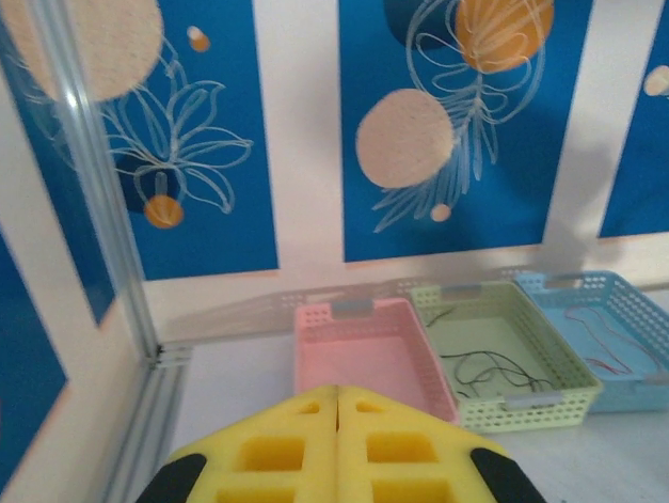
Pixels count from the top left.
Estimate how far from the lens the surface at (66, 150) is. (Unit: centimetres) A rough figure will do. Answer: Estimated at 60 centimetres.
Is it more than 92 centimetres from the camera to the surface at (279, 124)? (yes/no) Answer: no
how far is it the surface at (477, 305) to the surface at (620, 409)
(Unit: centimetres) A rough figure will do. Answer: Approximately 28 centimetres.
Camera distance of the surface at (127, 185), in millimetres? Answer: About 692 millimetres.
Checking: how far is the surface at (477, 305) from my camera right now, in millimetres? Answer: Somewhere near 830 millimetres.
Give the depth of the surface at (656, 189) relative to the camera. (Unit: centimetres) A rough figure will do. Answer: Maybe 84 centimetres.
